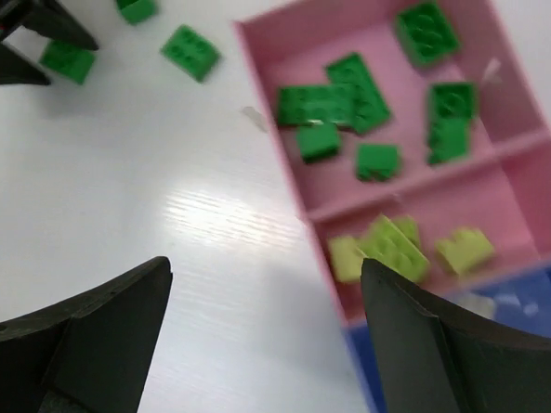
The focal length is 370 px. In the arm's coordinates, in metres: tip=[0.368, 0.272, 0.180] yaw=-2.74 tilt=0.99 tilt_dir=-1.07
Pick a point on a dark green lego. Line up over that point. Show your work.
Dark green lego: pixel (189, 50)
Where the gripper would land: (300, 264)
Error right in the image: about -0.095 m
Error up in the image: about 0.184 m
Image right, in the arm's axes = (cos(yaw), sin(yaw)) = (cos(-2.74), sin(-2.74)) = (-0.920, -0.391)
Image up, in the arm's axes = (-sin(yaw), cos(yaw)) = (0.391, -0.920)
Move = error right * image right + error up * image up = -0.095 * (-0.920, -0.391) + 0.184 * (0.391, -0.920) = (0.159, -0.132) m
Goal = tip + move = (0.368, 0.272) + (0.159, -0.132) = (0.527, 0.140) m
Distance to move = sqrt(0.159^2 + (-0.132)^2) = 0.207 m
Lined up already (within 0.02 m)? 0.207 >= 0.02, so no
